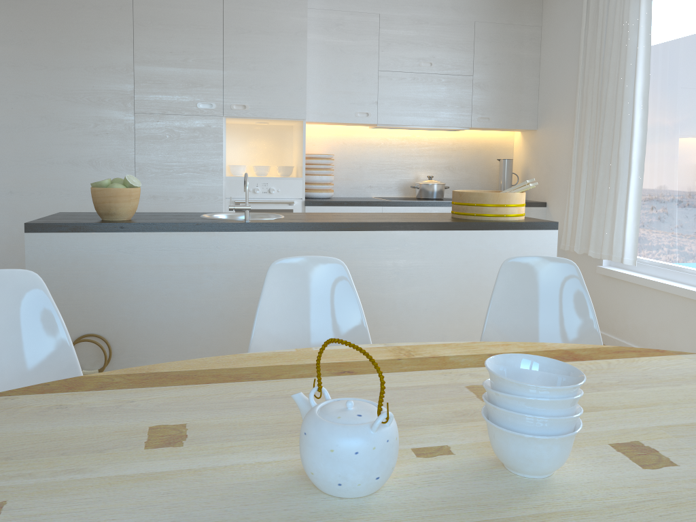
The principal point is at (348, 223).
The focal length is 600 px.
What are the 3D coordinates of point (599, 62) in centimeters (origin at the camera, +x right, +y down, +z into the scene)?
(174, -111, 416)

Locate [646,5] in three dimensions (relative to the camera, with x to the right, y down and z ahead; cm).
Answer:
(186, -136, 376)

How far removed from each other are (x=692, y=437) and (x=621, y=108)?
10.8ft

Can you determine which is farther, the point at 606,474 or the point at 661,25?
the point at 661,25

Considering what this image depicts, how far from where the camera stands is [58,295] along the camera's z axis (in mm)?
2472

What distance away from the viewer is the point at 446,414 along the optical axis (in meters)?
1.15

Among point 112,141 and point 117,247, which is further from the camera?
point 112,141

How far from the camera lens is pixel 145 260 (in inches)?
99.9

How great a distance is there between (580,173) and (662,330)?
1.26 meters

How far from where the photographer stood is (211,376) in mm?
1328

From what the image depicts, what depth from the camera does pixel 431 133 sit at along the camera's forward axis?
5.28 meters

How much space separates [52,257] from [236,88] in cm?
219

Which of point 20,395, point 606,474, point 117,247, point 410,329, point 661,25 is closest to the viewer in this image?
point 606,474

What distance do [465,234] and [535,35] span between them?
2865 millimetres

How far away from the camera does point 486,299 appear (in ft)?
9.55

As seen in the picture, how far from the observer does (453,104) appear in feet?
16.1

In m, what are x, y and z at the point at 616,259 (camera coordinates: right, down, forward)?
(1.75, 0.24, 3.93)

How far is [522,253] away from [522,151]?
103 inches

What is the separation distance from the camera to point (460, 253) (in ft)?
9.37

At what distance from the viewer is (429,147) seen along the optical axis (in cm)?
529

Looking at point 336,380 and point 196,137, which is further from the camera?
point 196,137

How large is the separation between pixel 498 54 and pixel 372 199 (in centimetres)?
159

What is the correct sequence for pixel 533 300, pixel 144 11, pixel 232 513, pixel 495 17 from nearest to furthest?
pixel 232 513 → pixel 533 300 → pixel 144 11 → pixel 495 17
